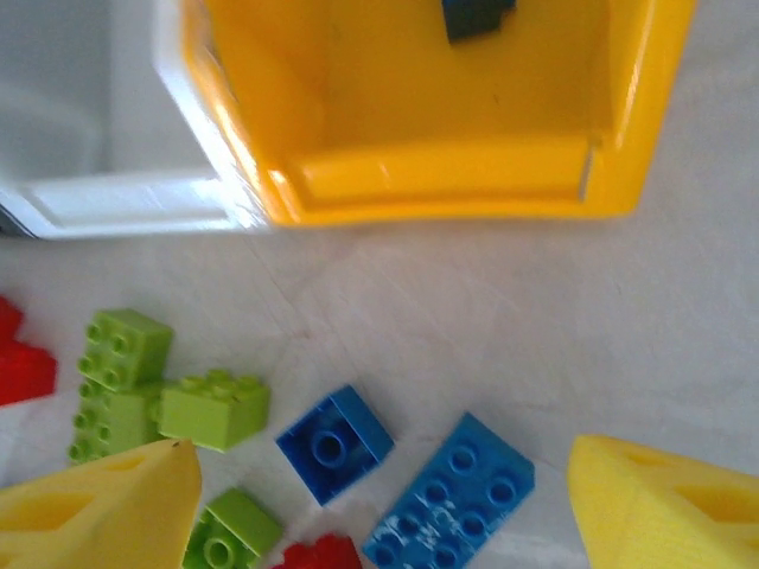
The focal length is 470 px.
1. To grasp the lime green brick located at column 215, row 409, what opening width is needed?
approx. 0.043 m
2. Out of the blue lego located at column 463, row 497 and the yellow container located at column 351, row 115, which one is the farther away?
the yellow container
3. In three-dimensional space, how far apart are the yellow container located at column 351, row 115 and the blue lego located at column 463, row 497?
approx. 0.151 m
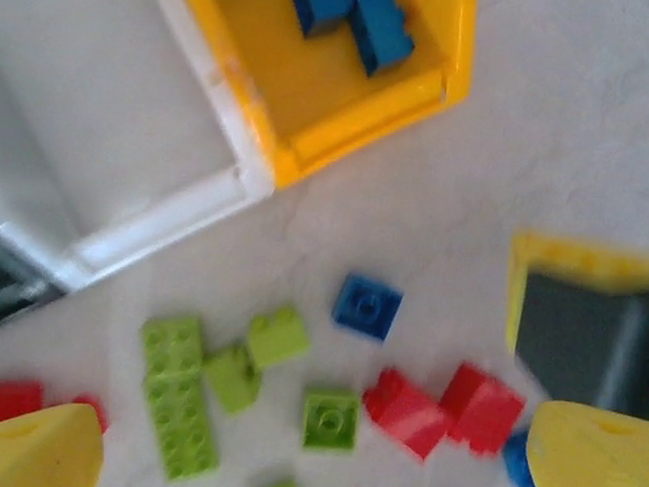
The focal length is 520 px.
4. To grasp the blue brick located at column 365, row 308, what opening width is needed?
approx. 0.036 m
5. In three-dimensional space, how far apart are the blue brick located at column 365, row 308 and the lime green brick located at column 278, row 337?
approx. 0.055 m
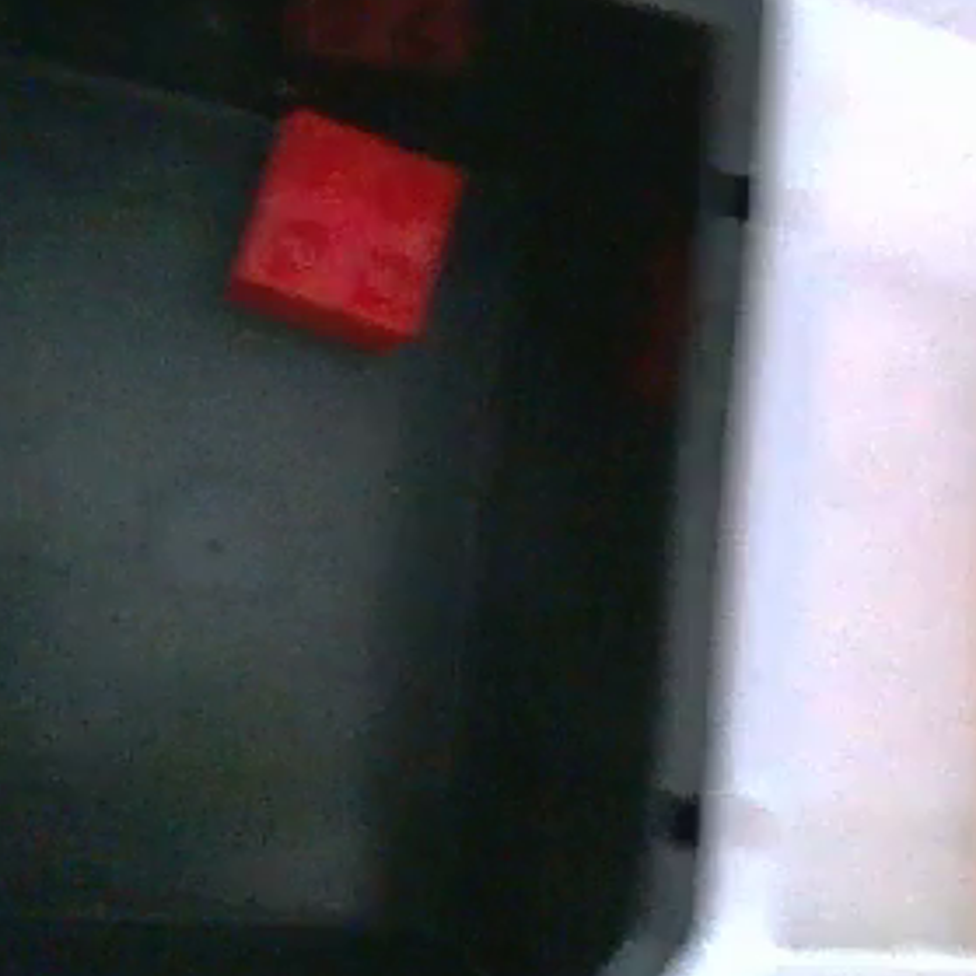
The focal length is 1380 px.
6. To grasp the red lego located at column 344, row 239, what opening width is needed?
approx. 0.033 m
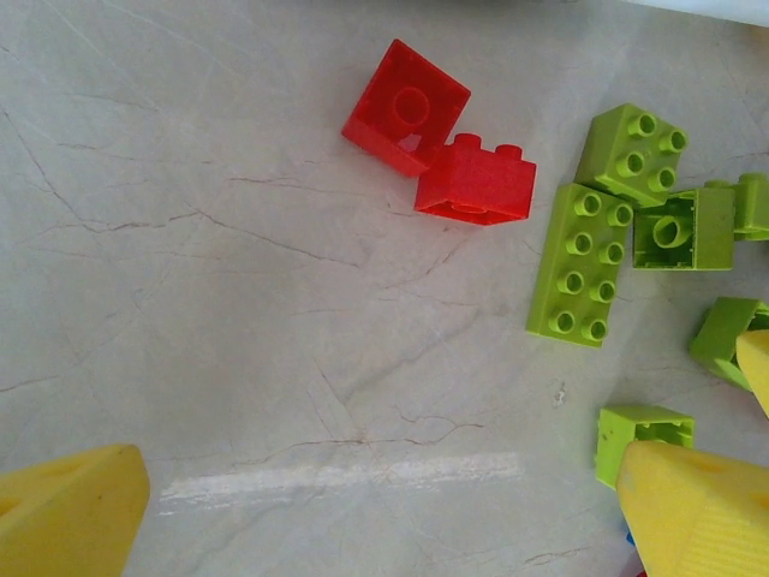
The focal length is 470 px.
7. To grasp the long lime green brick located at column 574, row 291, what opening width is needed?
approx. 0.033 m
